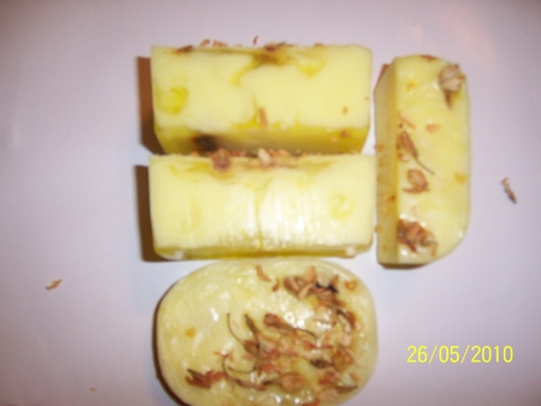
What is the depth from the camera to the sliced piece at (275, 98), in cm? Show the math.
Edge pixels: (152, 98), (369, 98)
True size parallel to the image plane ≈ 8.9 cm
Size in the image = 369 − 152 = 217 px
Focal length ≈ 560 px
Distance from the camera = focal length × true size ÷ size in the image = 560 × 8.9 ÷ 217 = 23.0 cm
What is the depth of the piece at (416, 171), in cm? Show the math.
Edge pixels: (420, 54), (423, 264)
True size parallel to the image plane ≈ 8.6 cm
Size in the image = √((423 − 420)² + (264 − 54)²) = 210 px
Distance from the camera = focal length × true size ÷ size in the image = 560 × 8.6 ÷ 210 = 22.9 cm
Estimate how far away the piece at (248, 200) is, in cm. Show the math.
Edge pixels: (149, 207), (376, 202)
True size parallel to the image plane ≈ 9.0 cm
Size in the image = √((376 − 149)² + (207 − 202)²) = 227 px
Distance from the camera = focal length × true size ÷ size in the image = 560 × 9.0 ÷ 227 = 22.2 cm
